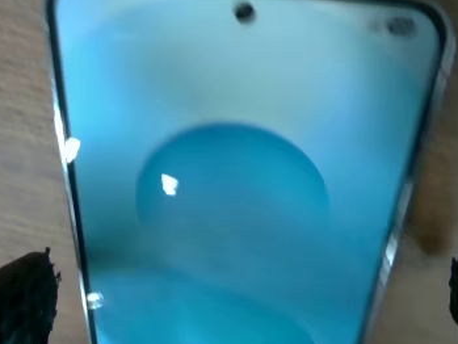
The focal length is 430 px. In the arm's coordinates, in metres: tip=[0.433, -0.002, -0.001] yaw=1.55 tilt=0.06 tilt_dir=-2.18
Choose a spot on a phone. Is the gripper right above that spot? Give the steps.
Phone: pixel (248, 88)
Going straight down, the gripper lands at: (259, 252)
Offset right in the picture ≈ -0.002 m
Offset up in the picture ≈ 0.042 m
Picture right, in the arm's axes = (cos(yaw), sin(yaw)) = (cos(1.55), sin(1.55)) = (0.021, 1.000)
Picture up, in the arm's axes = (-sin(yaw), cos(yaw)) = (-1.000, 0.021)
Move = offset right · picture right + offset up · picture up = -0.002 · (0.021, 1.000) + 0.042 · (-1.000, 0.021) = (-0.042, -0.001) m
Target = tip + move = (0.433, -0.002) + (-0.042, -0.001) = (0.391, -0.003) m
Distance to move = √((-0.042)² + (-0.001)²) = 0.042 m
Lined up (within 0.02 m)? 0.042 ≥ 0.02, so no
